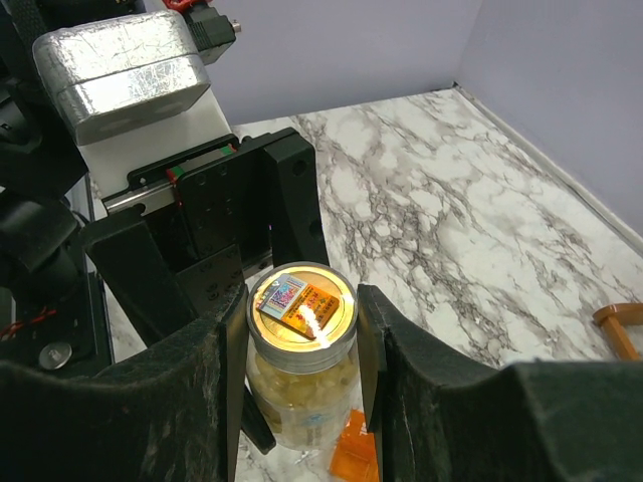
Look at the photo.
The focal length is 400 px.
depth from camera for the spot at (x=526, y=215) 601 millimeters
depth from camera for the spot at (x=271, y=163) 170 millimeters
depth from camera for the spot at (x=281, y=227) 191 millimeters
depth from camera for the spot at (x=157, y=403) 60 millimeters
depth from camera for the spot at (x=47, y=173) 225 millimeters
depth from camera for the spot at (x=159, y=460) 65 millimeters
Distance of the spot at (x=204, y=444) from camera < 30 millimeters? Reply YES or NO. NO
